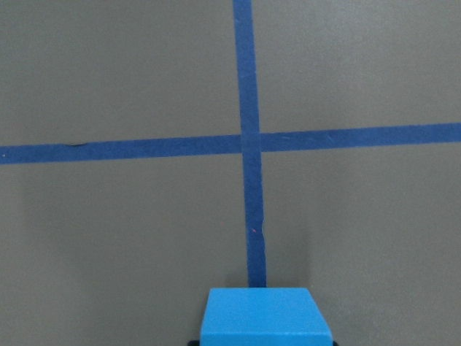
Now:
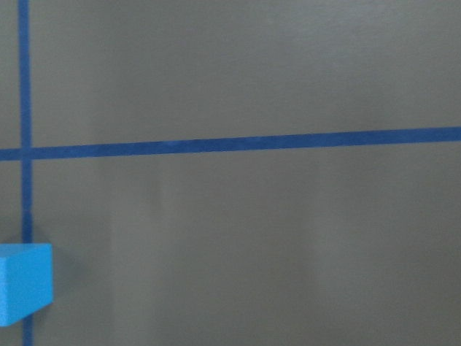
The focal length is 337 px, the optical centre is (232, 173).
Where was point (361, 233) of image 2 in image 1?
out of view
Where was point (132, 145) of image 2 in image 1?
[429, 127]
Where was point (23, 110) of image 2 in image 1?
[247, 76]
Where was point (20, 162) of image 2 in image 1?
[242, 155]
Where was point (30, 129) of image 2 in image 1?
[258, 105]
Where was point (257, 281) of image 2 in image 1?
out of view
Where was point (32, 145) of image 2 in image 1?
[261, 130]
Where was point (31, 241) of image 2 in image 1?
[262, 278]
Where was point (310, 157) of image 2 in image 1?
out of view
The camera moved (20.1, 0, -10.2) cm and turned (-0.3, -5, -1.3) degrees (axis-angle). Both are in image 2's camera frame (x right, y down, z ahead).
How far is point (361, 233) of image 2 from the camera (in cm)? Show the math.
In image 1: out of view, so can't triangulate
Depth by eye ~ 24.9 cm
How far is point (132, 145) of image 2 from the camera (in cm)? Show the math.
In image 1: (429, 127)
Lens distortion: small
With the camera's turn undone = (429, 127) rotated by (0.3, 5, 1.3) degrees = (472, 128)
Disparity in x = 472 - 132 = 340 px
Pixels from centre = 472 - 232 = 240 px
Depth = (focal length * move right - pixels from centre * move ahead) / disparity = (337 * 20.1 - 240 * (-10.2)) / 340 = (6773.7 - (-2448)) / 340 = 9221.7 / 340 = 27.1 cm
